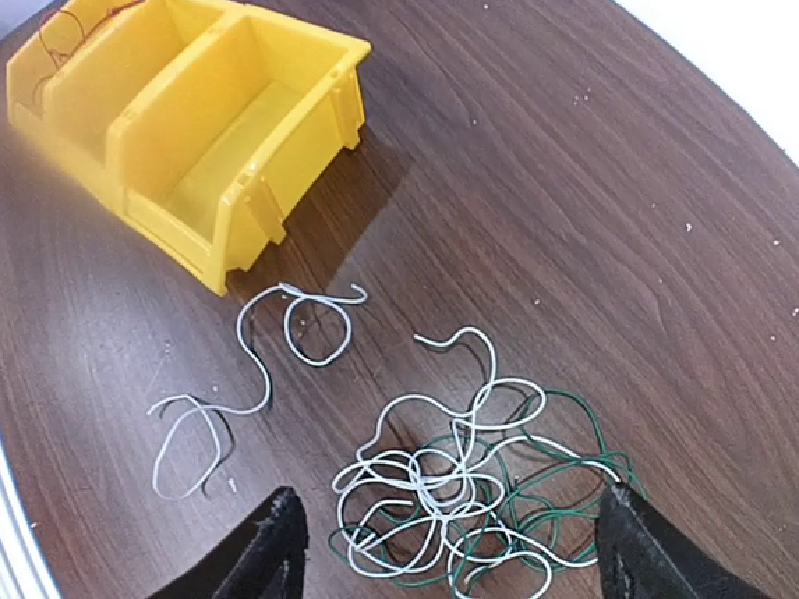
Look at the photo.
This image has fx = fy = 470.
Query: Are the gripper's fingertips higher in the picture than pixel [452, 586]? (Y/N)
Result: Y
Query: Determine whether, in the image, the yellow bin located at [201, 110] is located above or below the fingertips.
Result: above
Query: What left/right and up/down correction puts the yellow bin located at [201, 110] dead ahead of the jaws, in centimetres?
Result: left 18.4 centimeters; up 6.6 centimeters
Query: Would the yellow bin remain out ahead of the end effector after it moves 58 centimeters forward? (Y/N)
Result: N
